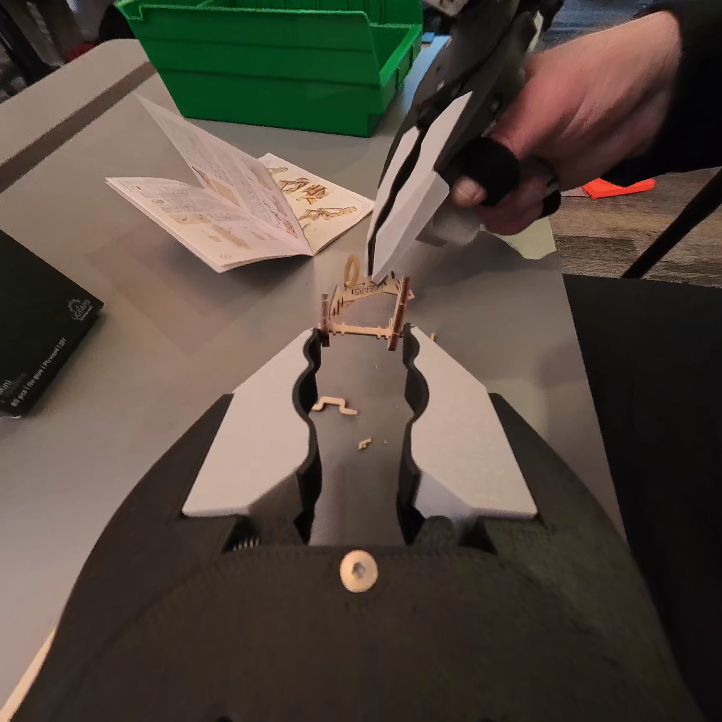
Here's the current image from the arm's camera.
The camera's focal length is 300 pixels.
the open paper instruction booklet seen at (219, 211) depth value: 10.4 in
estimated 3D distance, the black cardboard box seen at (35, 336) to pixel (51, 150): 13.9 in
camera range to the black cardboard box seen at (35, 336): 7.6 in
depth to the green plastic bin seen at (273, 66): 12.7 in
